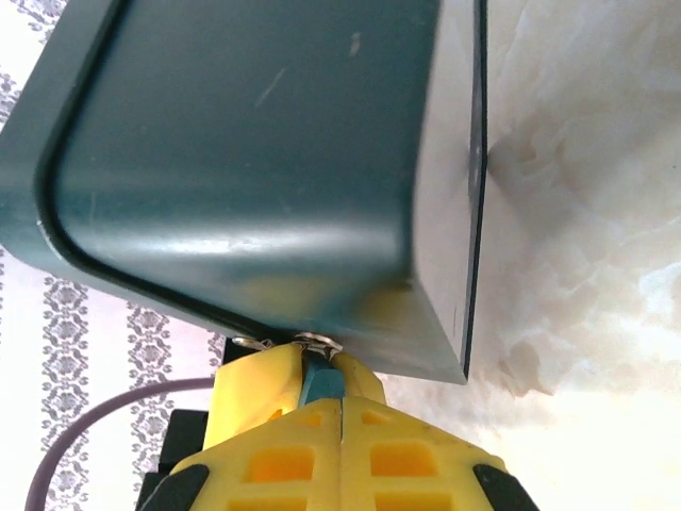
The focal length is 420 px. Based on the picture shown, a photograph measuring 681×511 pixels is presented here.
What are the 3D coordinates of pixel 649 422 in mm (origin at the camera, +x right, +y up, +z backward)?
(107, -56, -144)

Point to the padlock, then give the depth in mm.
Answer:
[321,379], 107 mm

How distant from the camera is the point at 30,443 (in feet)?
2.178

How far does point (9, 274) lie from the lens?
2.378 feet

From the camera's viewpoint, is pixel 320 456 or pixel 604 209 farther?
pixel 604 209

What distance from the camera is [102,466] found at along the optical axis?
2.197ft

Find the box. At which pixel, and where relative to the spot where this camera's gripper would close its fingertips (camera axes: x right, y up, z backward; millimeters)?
(245, 138), offset (-13, 52, 37)

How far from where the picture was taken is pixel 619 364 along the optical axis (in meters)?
0.154

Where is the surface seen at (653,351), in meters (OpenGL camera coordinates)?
(0.105, -0.031, -0.139)

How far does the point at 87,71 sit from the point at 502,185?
19.2 centimetres

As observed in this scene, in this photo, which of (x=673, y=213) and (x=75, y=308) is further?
(x=75, y=308)

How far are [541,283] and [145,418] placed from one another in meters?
0.705

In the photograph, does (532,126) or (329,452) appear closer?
(329,452)

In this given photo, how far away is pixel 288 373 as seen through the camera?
0.113 meters

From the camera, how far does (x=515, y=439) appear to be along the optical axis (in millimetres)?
229

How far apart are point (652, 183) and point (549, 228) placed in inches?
2.06

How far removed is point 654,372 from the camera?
0.140 metres

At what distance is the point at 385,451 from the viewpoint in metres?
0.071

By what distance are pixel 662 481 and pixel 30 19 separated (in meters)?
0.704
